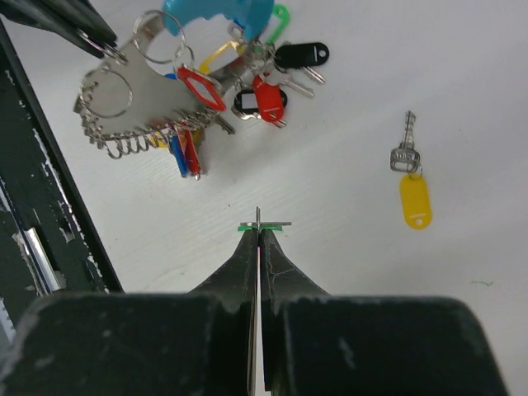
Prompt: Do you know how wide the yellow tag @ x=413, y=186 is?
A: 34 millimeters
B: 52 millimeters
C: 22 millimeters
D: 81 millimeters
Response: C: 22 millimeters

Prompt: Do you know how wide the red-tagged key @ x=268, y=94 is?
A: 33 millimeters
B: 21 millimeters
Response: B: 21 millimeters

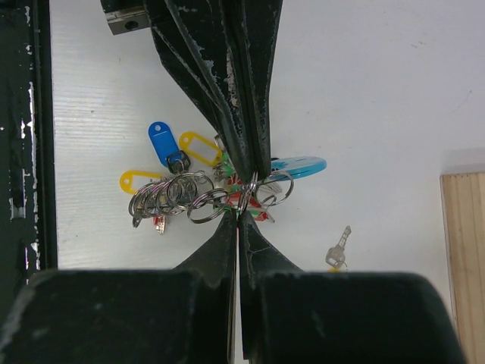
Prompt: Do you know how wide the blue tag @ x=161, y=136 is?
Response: 22 millimeters

